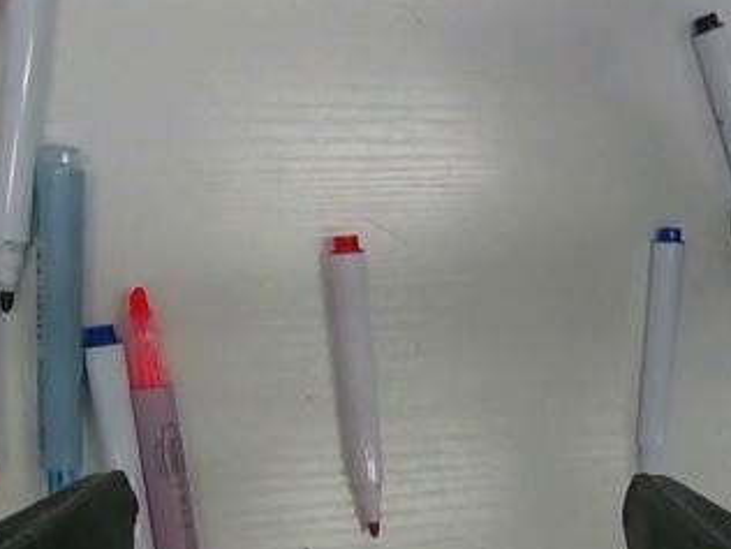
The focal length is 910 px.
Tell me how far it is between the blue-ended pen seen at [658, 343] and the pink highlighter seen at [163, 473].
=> Roughly 16.2 cm.
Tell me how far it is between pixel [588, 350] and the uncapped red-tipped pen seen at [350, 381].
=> Roughly 8.1 cm.
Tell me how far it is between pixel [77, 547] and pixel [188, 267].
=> Roughly 12.9 cm.
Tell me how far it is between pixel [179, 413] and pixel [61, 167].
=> Roughly 6.9 cm.
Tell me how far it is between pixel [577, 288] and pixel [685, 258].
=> Roughly 4.3 cm.
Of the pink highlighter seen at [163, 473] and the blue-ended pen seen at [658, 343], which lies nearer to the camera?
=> The pink highlighter.
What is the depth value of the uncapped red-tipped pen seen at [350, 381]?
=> Roughly 25.9 cm.
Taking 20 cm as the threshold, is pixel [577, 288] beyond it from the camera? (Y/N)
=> Y.
